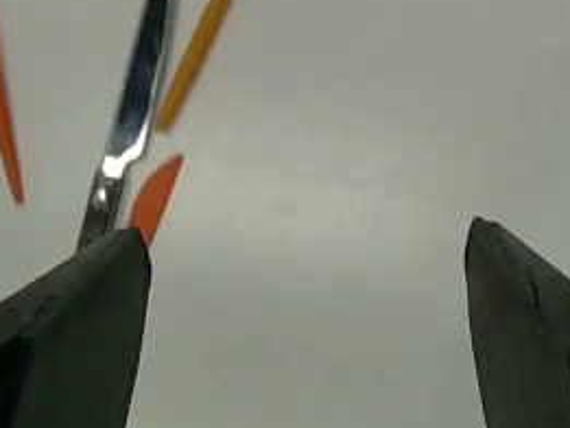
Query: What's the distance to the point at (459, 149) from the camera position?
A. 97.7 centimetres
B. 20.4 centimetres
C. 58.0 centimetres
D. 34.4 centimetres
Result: D
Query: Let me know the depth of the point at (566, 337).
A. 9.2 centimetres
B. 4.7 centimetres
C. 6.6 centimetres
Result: A
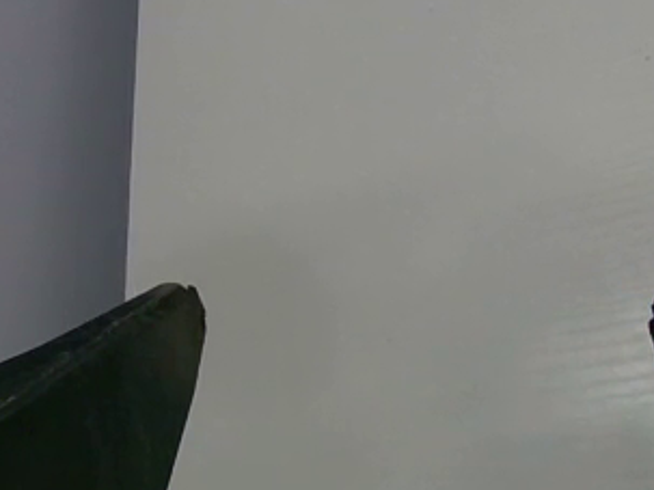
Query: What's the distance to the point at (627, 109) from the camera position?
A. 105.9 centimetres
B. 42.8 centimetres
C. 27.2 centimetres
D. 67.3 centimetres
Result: C
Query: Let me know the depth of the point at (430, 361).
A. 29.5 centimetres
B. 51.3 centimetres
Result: A
